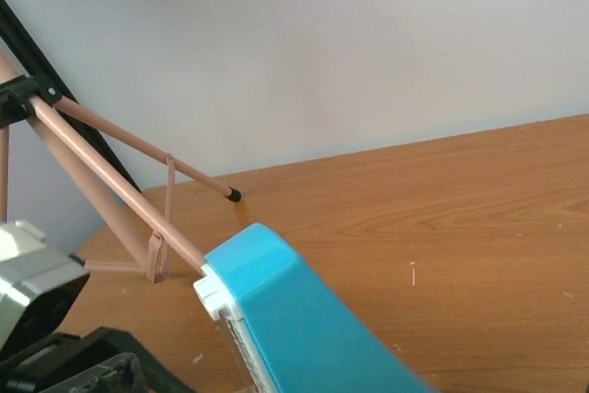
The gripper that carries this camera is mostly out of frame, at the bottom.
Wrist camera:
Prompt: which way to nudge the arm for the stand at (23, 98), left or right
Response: left

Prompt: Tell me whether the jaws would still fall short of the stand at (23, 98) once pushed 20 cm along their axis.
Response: yes

